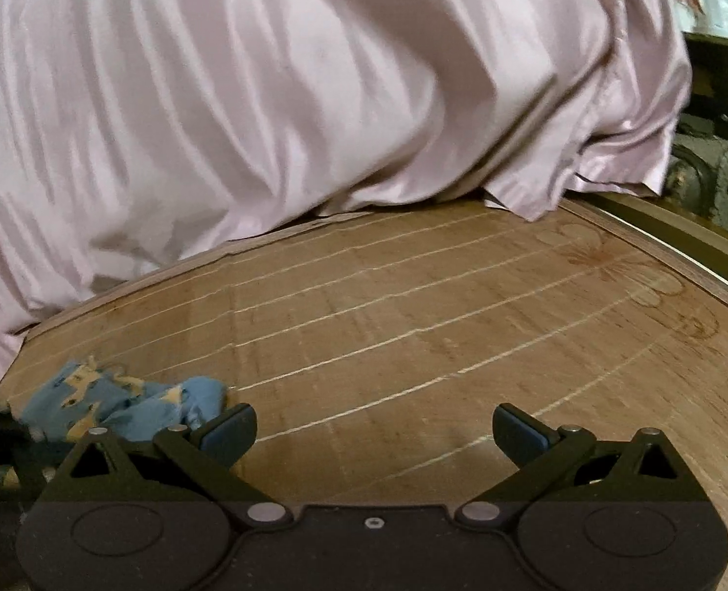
The range from the camera to pixel (x=450, y=239) is 45.0 centimeters.
The camera depth at pixel (x=283, y=127) is 47.6 centimeters.
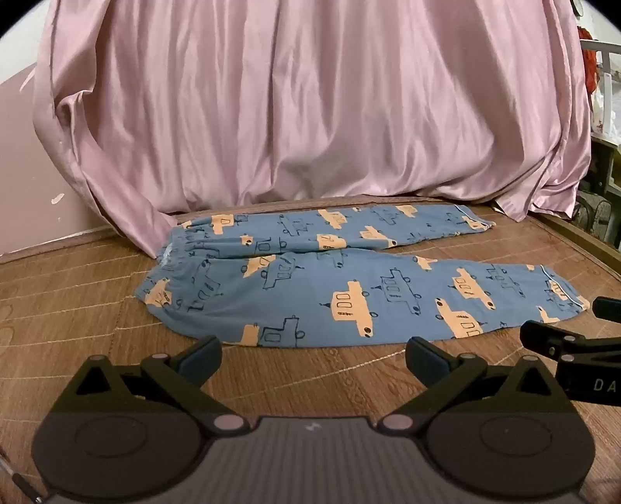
The range from the camera to the brown woven bamboo mat at (x=78, y=310) is 26.4 centimeters.
The camera depth at the pink satin sheet at (x=311, y=109) is 53.4 centimeters.
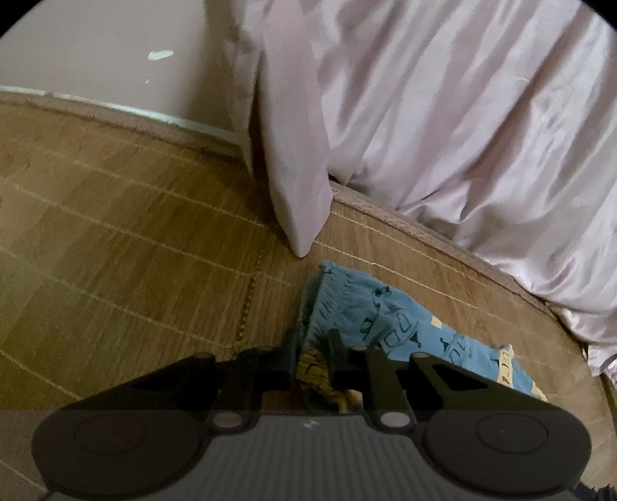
The range from the camera to the pants at (x=370, y=308) is 20.2 centimeters.
The camera depth at pixel (x=438, y=51) is 25.5 centimeters.
